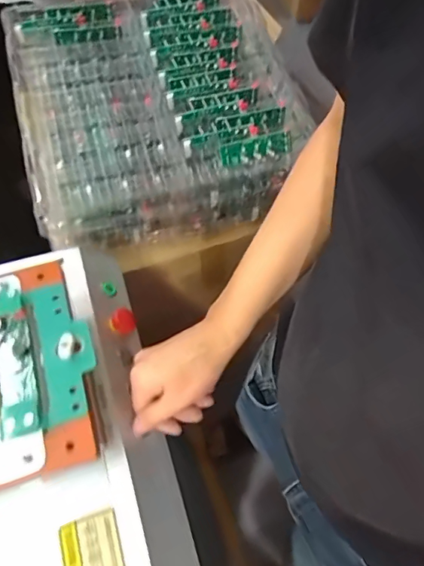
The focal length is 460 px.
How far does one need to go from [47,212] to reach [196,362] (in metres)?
0.28

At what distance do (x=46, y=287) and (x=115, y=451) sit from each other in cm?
18.1

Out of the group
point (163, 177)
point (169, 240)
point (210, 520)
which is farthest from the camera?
point (210, 520)

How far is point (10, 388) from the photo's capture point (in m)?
0.41

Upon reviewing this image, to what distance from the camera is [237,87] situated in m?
0.64

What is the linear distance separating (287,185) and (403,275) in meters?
0.22

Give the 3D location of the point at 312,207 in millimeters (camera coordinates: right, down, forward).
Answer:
(96, -72, 432)

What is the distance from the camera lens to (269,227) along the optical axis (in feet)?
1.51

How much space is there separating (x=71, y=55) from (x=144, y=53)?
110mm

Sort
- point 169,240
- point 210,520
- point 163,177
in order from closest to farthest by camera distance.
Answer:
point 163,177 < point 169,240 < point 210,520

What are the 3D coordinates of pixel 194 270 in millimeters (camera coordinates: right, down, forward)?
(-28, -21, 741)

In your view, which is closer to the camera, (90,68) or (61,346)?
(61,346)

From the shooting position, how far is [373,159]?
28.3 centimetres

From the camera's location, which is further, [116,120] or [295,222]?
[116,120]

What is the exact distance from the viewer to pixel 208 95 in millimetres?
639

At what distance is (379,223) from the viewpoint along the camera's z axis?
0.899 ft

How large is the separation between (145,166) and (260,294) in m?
0.28

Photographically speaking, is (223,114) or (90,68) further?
(90,68)

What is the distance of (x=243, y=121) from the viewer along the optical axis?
0.62 meters

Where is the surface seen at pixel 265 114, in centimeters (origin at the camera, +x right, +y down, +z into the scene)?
(7.4, -23.3, 62.6)

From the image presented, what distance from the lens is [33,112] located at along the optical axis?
61.5cm

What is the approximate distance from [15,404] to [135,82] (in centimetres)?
50.3

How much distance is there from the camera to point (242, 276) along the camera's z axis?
453 mm
